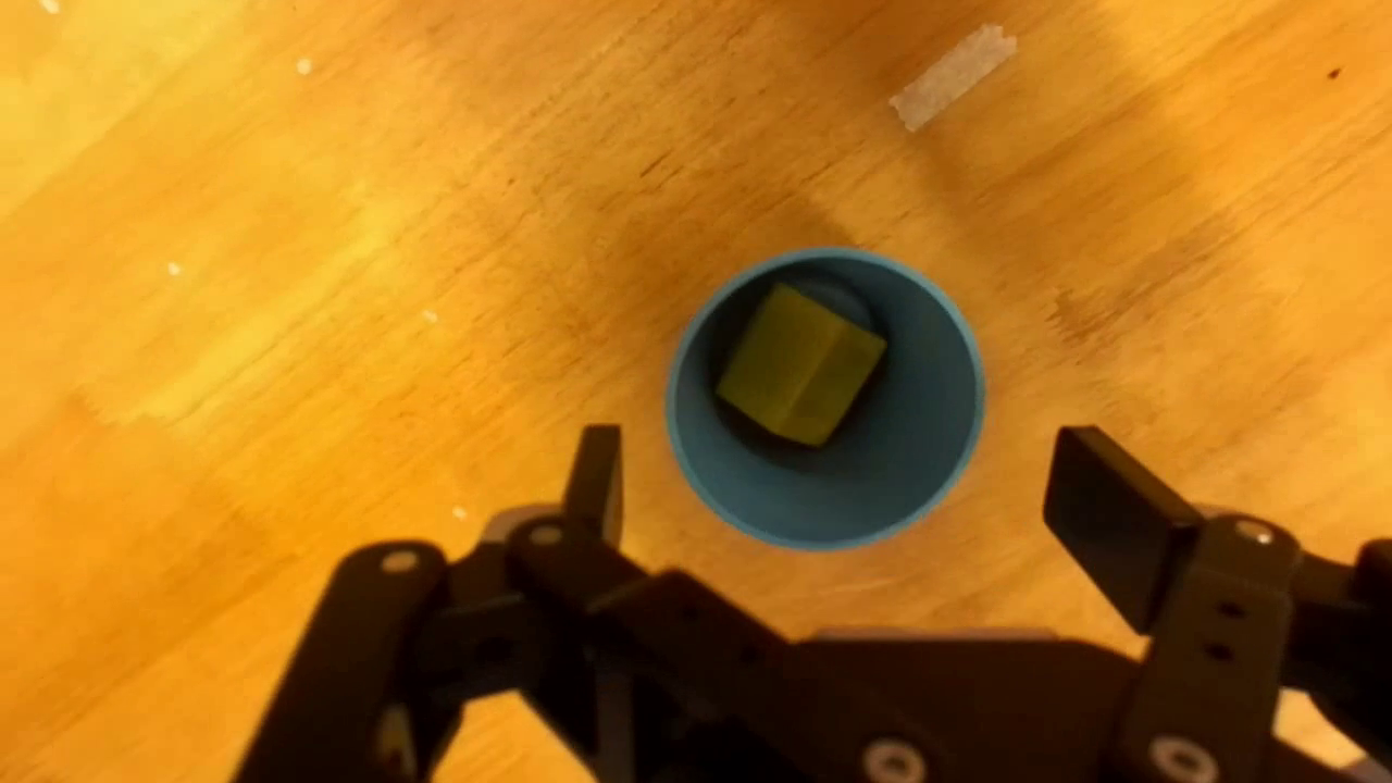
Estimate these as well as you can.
Which 3D move takes the cup seen at 919,425 to the small pale tape strip seen at 954,75, stated as camera left/right, up/down and forward/back distances? [millimeters] Use signs: + is left and up and forward.
Answer: -20, 110, 31
I need to know whether the yellow block seen at 800,364 is too wide for fingers that open to 70 mm. Is it? Yes or no?
Answer: No.
On the screen, to get to the yellow block seen at 800,364, which vertical direction does the small pale tape strip need to take?
Answer: down
